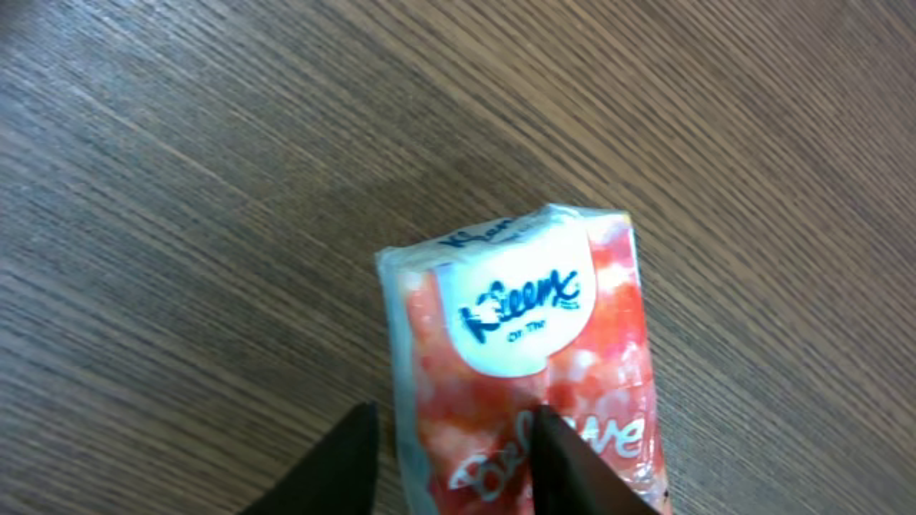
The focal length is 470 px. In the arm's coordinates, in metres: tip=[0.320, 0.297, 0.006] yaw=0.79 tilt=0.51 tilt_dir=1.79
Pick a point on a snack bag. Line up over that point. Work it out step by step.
Snack bag: pixel (513, 301)
Spot straight below the gripper: (452, 426)
Offset right in the picture ≈ 0.006 m
Offset up in the picture ≈ 0.028 m
Picture right, in the arm's axes = (cos(yaw), sin(yaw)) = (cos(0.79), sin(0.79)) = (0.704, 0.710)
Picture up, in the arm's axes = (-sin(yaw), cos(yaw)) = (-0.710, 0.704)
Move = offset right * picture right + offset up * picture up = 0.006 * (0.704, 0.710) + 0.028 * (-0.710, 0.704) = (-0.016, 0.024) m
Target = tip + move = (0.320, 0.297) + (-0.016, 0.024) = (0.304, 0.321) m
Length of the move = sqrt((-0.016)^2 + 0.024^2) = 0.029 m
Lined up to begin with (within 0.02 m)? 0.029 >= 0.02, so no
